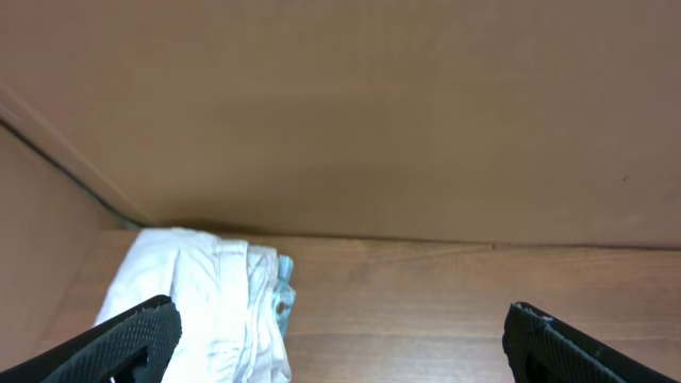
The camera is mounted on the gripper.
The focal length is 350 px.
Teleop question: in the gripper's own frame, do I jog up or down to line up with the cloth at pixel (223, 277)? Move the gripper down.
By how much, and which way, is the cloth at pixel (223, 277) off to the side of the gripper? 0.169 m to the left, roughly.
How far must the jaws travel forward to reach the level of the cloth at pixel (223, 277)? Around 0.317 m to go.
